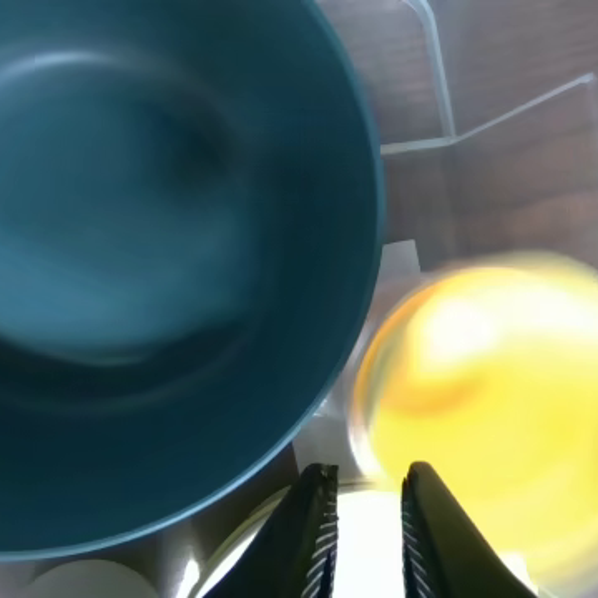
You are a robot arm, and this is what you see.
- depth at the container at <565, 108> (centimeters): 25.9
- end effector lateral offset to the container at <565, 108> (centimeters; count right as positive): 10.1
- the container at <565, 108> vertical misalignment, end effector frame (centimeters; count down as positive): -4.1
